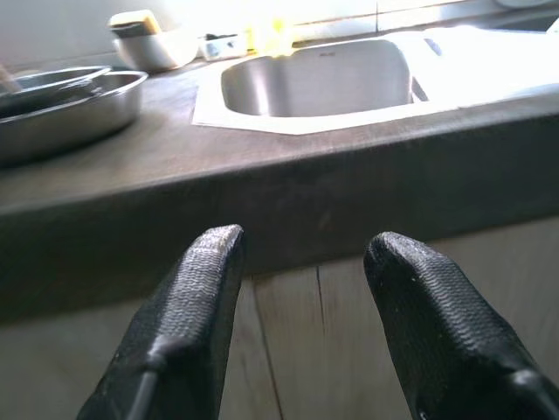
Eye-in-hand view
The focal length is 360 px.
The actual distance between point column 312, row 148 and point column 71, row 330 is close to 210 mm.
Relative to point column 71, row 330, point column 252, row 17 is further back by 376 mm.
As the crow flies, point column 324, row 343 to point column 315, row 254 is 110 mm.
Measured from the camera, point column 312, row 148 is 201 mm away.
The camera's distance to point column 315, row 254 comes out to 232 mm.
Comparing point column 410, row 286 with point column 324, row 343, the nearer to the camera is point column 410, row 286.
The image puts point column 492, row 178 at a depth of 221 mm.
